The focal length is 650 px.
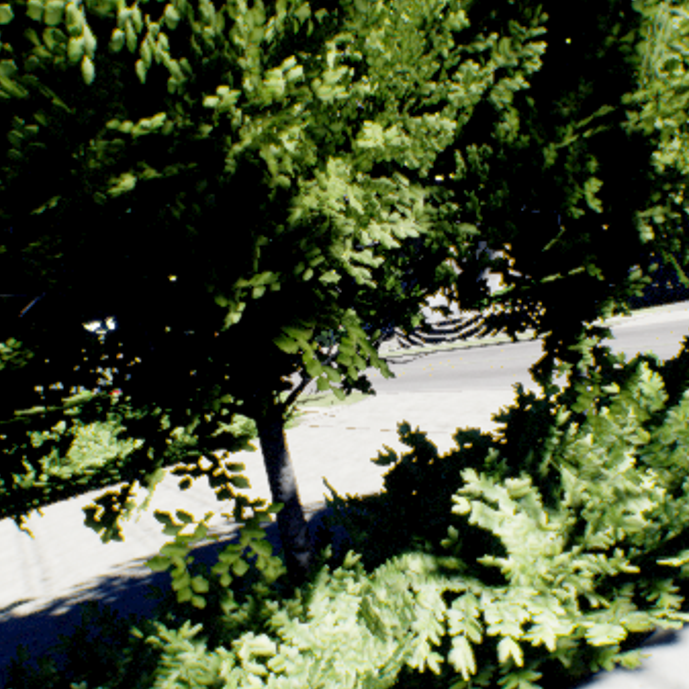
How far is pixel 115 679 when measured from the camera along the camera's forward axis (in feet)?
10.6

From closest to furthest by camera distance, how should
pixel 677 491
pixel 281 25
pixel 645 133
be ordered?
pixel 281 25
pixel 645 133
pixel 677 491

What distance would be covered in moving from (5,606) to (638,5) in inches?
342

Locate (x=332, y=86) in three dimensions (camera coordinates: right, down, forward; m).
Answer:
(-0.04, -0.98, 2.50)

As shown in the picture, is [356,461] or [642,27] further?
[356,461]

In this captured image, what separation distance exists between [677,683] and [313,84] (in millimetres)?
3454

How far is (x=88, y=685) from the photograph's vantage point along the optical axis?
3103mm

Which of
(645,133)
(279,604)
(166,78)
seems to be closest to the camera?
(166,78)

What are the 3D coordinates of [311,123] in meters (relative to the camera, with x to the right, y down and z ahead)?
(-0.12, -0.86, 2.56)

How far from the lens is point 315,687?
124 inches

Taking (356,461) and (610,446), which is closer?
(610,446)

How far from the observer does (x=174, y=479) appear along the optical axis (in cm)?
1378

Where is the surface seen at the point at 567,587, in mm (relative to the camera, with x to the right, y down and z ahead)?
(1379, 1500, 3982)

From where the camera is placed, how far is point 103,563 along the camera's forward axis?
28.6 feet

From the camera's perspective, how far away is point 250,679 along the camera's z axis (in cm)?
308

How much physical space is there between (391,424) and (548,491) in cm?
1001

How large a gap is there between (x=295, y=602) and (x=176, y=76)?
2.53 m

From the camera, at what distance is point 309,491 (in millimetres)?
9916

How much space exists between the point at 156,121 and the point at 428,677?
3.05 meters

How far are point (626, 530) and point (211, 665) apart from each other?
2563 millimetres

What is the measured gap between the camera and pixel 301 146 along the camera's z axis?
8.74 ft

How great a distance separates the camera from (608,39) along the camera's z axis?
12.6ft

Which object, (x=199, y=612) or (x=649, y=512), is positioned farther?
(x=649, y=512)
